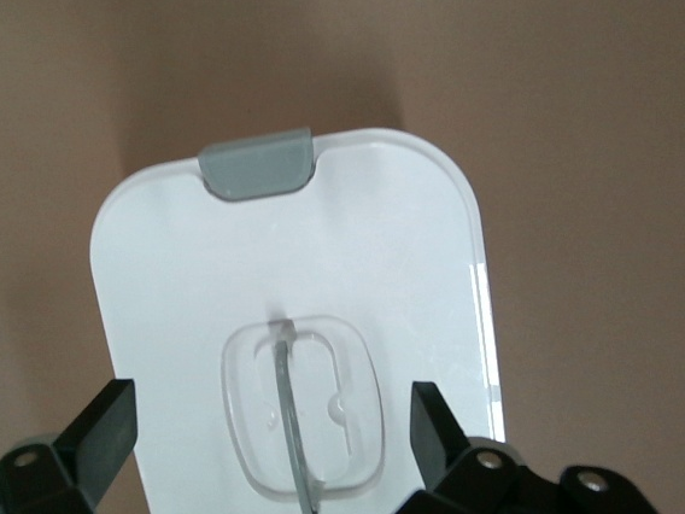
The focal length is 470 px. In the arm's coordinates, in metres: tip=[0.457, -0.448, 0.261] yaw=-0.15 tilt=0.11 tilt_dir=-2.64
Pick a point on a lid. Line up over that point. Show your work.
Lid: pixel (297, 278)
Spot straight below the gripper: (302, 306)
Error right in the image ≈ -0.002 m
Error up in the image ≈ 0.017 m
Image right, in the arm's axes = (cos(yaw), sin(yaw)) = (cos(-0.15), sin(-0.15)) = (0.989, -0.149)
Image up, in the arm's axes = (-sin(yaw), cos(yaw)) = (0.149, 0.989)
Move = error right × image right + error up × image up = -0.002 × (0.989, -0.149) + 0.017 × (0.149, 0.989) = (0.001, 0.017) m
Target = tip + move = (0.457, -0.448) + (0.001, 0.017) = (0.458, -0.431) m
Distance to move = √(0.001² + 0.017²) = 0.017 m
Lined up to begin with (within 0.02 m)? 0.017 < 0.02, so yes
